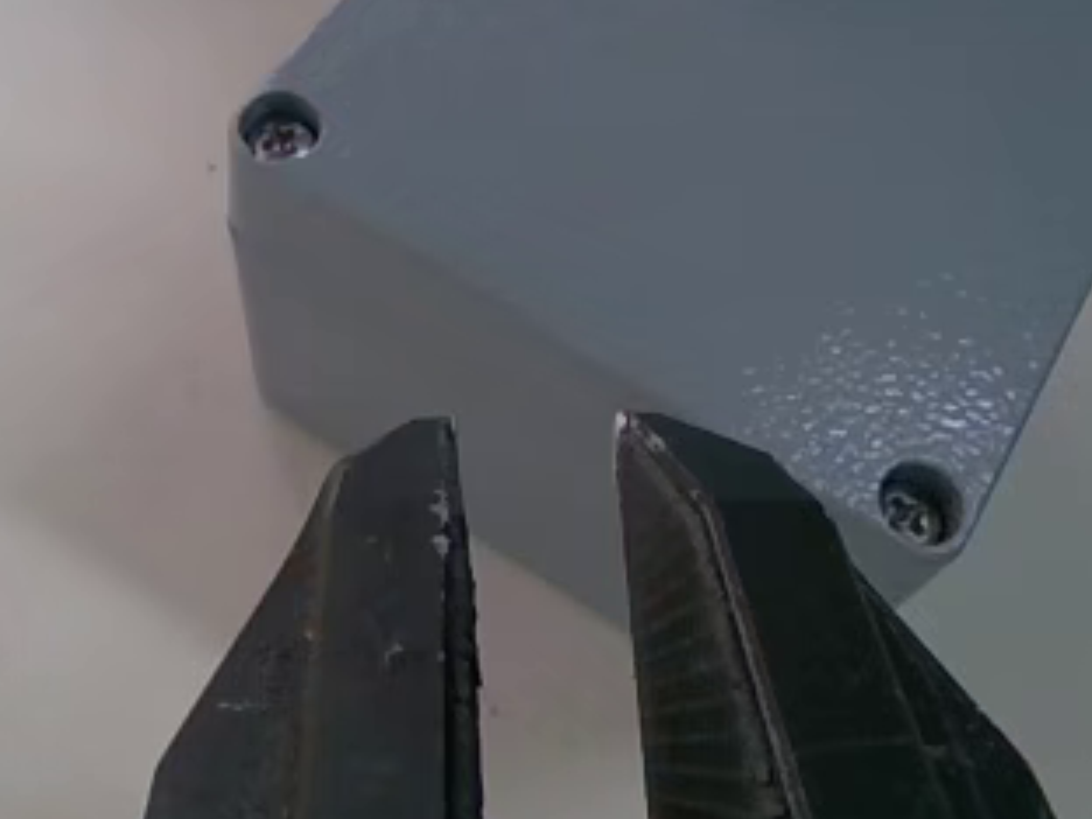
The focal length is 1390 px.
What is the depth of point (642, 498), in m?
0.09
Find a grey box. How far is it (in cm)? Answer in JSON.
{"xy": [768, 176], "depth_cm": 13.0}
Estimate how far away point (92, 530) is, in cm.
16.5
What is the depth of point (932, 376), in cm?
12.0
